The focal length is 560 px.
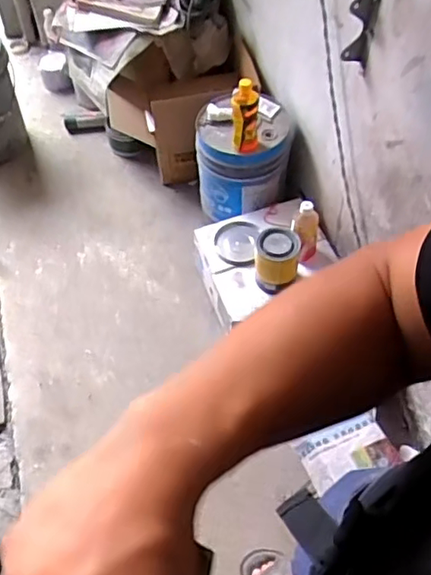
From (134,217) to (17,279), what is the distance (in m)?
0.406

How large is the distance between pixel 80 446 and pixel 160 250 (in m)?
0.629

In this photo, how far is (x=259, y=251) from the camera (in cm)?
136.0

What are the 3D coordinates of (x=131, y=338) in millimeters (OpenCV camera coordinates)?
(-236, 143, 1564)

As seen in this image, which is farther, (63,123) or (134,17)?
(63,123)

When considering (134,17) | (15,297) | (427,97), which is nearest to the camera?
(427,97)

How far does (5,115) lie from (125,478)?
186.6 cm

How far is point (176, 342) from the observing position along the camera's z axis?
1.564 metres

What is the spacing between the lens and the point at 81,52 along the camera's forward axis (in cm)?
188.6

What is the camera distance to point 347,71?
1219 mm

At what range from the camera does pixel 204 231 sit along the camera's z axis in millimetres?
1554

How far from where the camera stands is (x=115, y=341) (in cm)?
156.3

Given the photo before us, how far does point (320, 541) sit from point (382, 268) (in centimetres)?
21.0

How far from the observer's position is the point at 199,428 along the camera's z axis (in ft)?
0.903

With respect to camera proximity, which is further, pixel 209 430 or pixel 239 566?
pixel 239 566

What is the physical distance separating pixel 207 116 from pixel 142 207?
36.4 cm

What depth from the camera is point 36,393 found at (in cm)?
147.2

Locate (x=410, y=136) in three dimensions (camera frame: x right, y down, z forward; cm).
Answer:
(37.3, -29.0, 108.8)

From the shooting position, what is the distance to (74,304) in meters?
1.635

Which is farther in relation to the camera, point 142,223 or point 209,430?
point 142,223

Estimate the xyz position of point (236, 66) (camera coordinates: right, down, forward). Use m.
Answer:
(0.075, -0.780, 1.982)

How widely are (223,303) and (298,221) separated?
0.281 metres

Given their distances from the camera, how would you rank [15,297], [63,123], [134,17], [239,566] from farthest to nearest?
1. [63,123]
2. [134,17]
3. [15,297]
4. [239,566]
